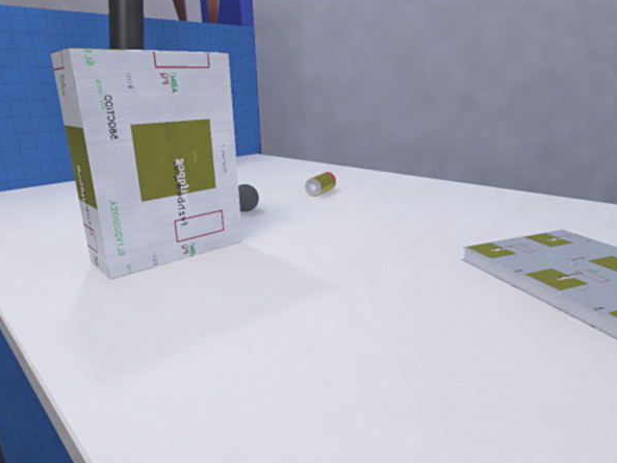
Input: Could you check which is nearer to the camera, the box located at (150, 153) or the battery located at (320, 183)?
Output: The box.
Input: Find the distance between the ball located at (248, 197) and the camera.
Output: 25.6 inches.
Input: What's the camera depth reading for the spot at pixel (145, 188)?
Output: 17.5 inches.
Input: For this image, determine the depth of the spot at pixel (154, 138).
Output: 17.3 inches.
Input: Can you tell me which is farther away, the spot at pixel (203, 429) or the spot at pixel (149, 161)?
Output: The spot at pixel (149, 161).
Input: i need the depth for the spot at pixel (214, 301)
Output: 15.4 inches.
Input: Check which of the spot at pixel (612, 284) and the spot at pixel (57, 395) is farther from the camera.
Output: The spot at pixel (612, 284).
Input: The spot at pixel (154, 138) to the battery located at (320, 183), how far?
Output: 13.9 inches.
